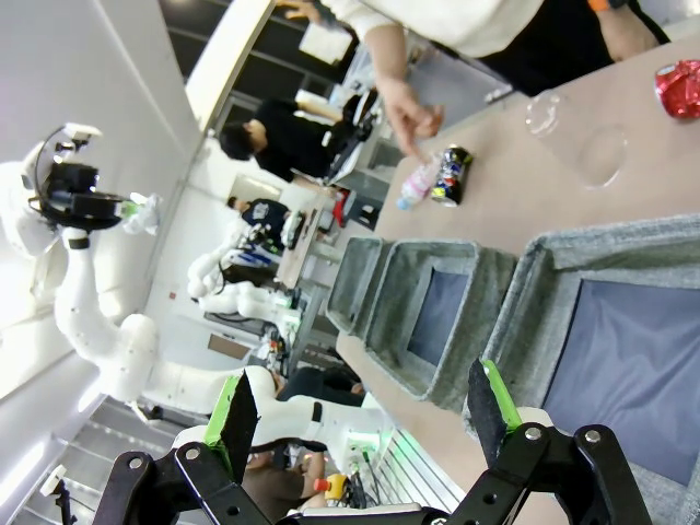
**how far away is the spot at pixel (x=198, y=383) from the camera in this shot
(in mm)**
855 mm

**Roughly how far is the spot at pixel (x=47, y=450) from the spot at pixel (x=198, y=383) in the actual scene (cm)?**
319.8 cm

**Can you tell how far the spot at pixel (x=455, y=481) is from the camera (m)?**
0.466 m

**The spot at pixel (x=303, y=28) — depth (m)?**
5.365 m

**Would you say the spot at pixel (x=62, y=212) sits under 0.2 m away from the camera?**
No

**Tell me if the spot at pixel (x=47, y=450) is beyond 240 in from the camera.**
No

